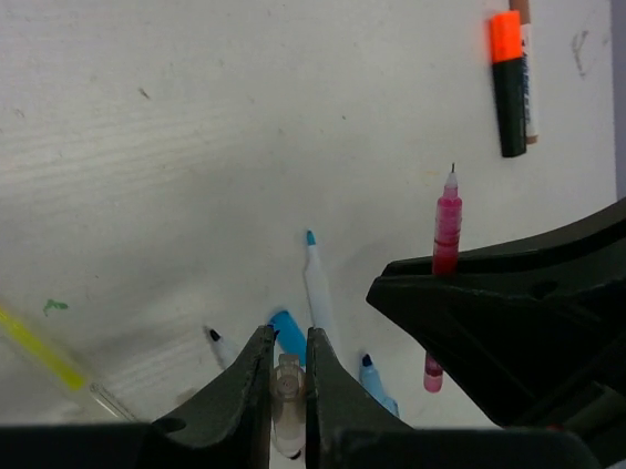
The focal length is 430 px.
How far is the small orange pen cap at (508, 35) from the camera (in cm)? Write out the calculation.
Real span: about 2.2 cm
Edges: (490, 37), (521, 35)
Span in the image = sqrt((521 - 490)^2 + (37 - 35)^2) = 31 px
Distance from the camera = focal length * real span / span in the image = 430 * 2.2 / 31 = 30.5 cm
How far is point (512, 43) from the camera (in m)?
0.31
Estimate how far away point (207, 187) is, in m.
0.19
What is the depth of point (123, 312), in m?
0.17
